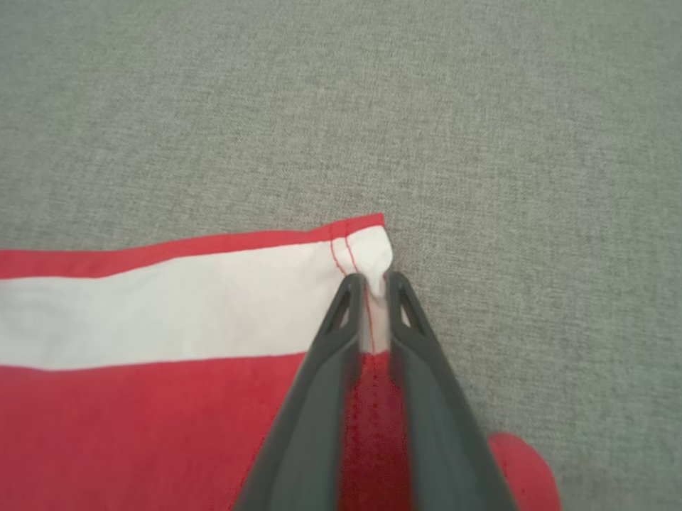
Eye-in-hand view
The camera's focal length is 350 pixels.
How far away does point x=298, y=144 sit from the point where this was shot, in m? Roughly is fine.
0.14 meters
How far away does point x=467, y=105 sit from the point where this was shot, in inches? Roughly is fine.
6 inches
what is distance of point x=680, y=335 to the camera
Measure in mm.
105 millimeters
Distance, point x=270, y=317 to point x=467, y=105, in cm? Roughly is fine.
12 centimeters
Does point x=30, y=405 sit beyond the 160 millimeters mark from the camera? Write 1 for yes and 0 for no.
0
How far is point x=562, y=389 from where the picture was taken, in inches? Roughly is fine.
4 inches
